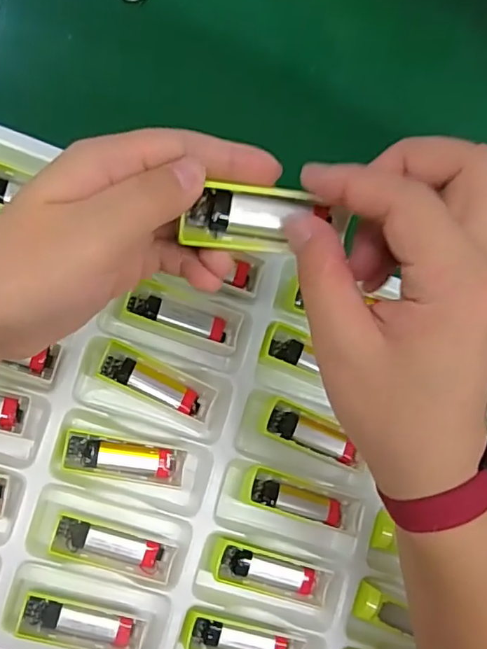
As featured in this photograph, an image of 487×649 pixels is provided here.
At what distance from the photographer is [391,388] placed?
22.4 cm

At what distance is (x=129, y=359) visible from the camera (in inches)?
13.56

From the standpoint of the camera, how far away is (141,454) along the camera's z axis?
1.091 ft

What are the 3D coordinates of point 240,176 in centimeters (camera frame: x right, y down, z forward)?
(-0.4, -6.3, 25.3)

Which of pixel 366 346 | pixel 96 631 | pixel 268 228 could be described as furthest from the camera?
pixel 96 631

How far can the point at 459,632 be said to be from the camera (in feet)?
0.873

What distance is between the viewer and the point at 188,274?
0.272 meters

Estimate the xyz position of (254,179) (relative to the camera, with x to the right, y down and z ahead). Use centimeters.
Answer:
(0.3, -6.2, 25.5)

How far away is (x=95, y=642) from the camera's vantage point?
297 millimetres

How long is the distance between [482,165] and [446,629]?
0.720ft

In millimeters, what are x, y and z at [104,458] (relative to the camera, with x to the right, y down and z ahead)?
(-89, 85, 325)

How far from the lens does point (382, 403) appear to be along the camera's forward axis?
0.743 feet

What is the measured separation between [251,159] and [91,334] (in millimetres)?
154

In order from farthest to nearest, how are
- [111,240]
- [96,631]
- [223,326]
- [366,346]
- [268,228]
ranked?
[223,326] > [96,631] > [268,228] > [366,346] > [111,240]

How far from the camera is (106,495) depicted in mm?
319

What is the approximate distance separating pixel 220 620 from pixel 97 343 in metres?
0.202

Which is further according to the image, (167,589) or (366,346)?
(167,589)

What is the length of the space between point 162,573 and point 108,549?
0.039 meters

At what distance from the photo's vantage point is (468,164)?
0.233 metres

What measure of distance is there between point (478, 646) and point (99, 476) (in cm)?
22.3

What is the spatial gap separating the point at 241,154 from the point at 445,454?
153 mm

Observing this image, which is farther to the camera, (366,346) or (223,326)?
(223,326)

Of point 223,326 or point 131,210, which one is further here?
point 223,326
